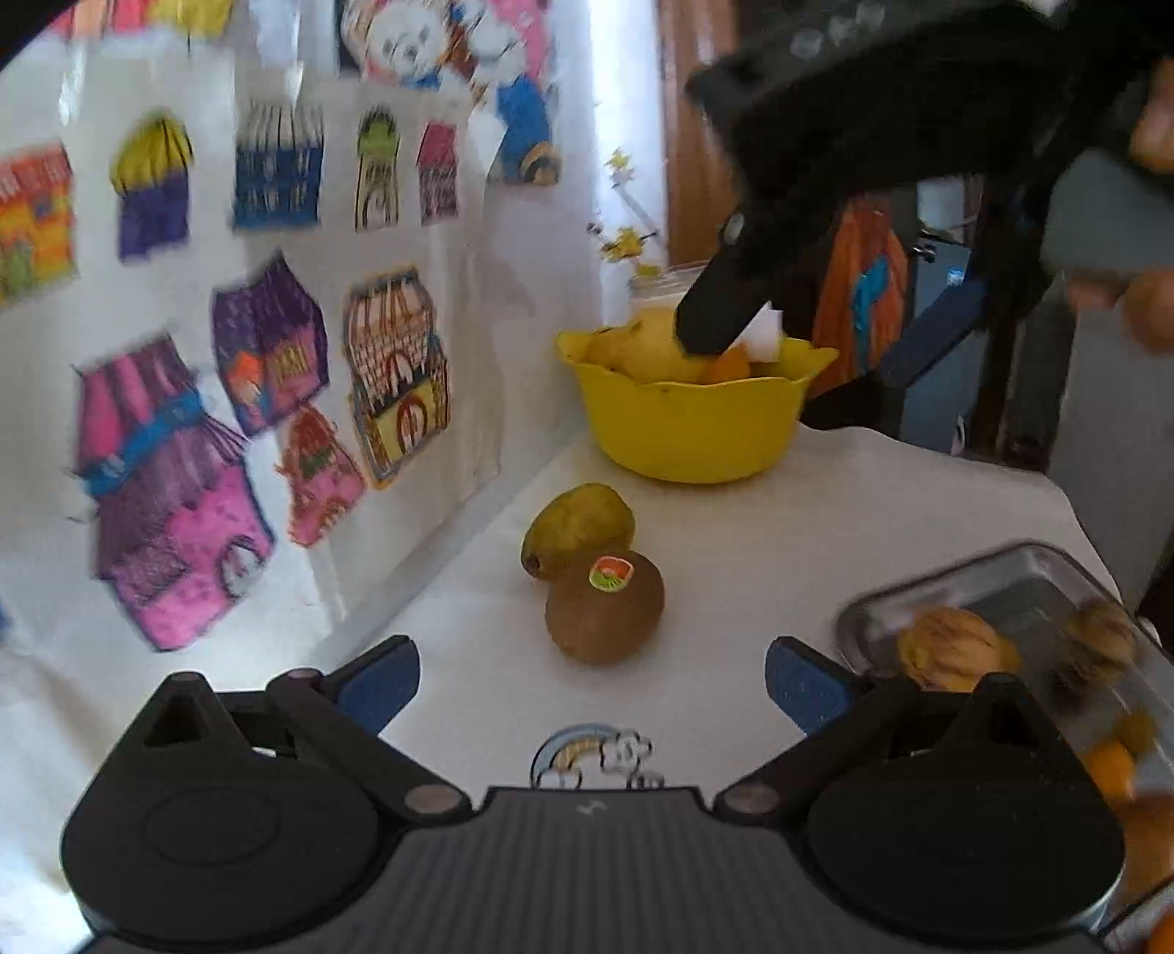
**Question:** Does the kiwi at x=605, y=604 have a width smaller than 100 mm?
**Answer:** Yes.

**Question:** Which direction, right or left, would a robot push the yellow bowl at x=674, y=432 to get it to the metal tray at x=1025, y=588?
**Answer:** Right.

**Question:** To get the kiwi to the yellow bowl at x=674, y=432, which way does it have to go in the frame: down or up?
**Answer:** Up.

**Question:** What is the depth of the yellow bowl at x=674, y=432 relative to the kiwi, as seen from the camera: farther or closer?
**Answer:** Farther.

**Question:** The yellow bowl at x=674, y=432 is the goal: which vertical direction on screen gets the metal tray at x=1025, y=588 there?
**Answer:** Up.

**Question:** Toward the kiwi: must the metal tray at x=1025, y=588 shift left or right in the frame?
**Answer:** Left.

